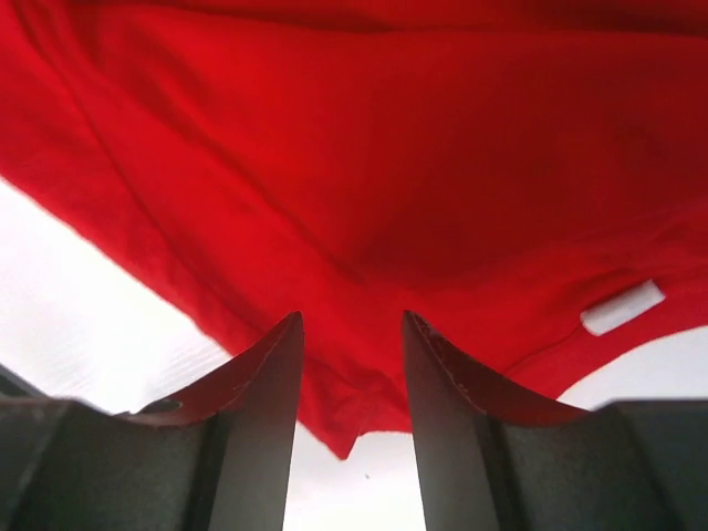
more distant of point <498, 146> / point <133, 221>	point <133, 221>
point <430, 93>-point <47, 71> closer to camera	point <430, 93>
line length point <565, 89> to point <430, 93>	4cm
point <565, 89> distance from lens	12cm
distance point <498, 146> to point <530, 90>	2cm
